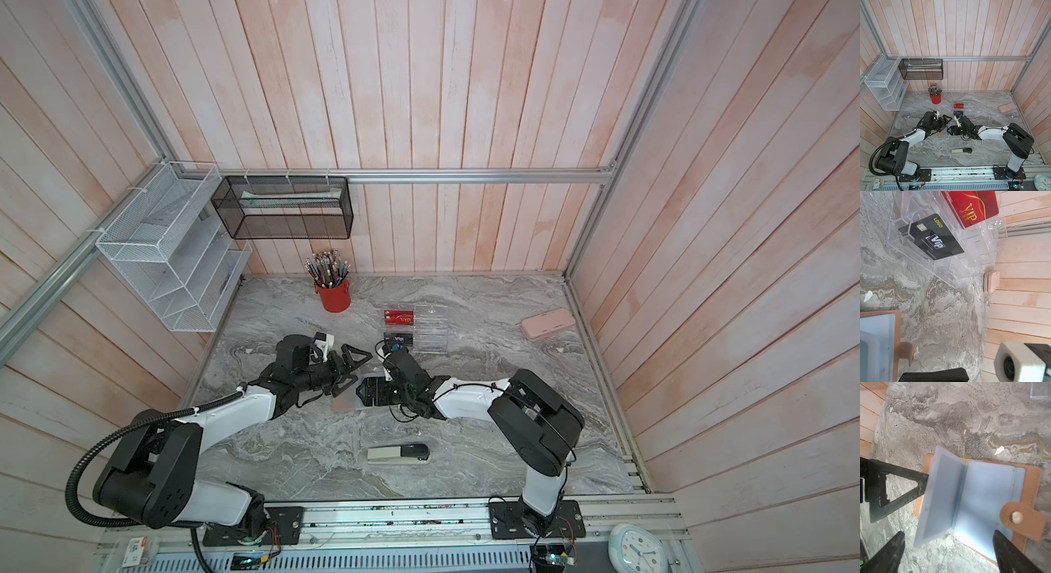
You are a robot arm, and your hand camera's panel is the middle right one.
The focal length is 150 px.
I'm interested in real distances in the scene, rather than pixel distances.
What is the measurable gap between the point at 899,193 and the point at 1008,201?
0.54m

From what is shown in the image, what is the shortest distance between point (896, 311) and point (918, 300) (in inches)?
1.86

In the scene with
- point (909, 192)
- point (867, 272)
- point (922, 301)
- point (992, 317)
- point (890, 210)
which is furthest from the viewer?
point (992, 317)

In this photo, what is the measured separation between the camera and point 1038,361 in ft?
0.38

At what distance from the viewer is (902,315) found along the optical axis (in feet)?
0.63

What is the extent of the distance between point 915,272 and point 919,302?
0.04 m

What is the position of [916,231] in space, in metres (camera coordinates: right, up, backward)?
(-0.047, 0.060, -0.185)

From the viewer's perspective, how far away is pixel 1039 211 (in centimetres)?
65.8

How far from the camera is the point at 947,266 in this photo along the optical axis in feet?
0.96

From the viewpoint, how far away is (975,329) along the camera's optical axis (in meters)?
0.51

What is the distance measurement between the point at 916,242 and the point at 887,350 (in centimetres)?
13.4

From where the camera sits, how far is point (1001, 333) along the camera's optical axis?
28.49 inches

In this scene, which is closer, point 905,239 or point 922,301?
point 905,239

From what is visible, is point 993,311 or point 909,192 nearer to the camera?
point 909,192

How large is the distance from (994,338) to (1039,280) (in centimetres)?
31.0

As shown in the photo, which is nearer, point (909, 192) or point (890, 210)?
point (890, 210)

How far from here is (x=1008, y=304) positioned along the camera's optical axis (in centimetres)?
73.6

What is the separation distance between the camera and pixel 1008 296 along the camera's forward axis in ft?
2.43

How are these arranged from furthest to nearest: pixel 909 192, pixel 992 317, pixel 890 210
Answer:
pixel 992 317
pixel 909 192
pixel 890 210

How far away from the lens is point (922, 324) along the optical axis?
0.23 m

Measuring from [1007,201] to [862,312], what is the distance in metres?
0.63

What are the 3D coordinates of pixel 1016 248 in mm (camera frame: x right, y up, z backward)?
(279, 158, -763)

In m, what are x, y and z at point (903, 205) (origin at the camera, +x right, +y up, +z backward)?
(-0.065, 0.091, -0.192)
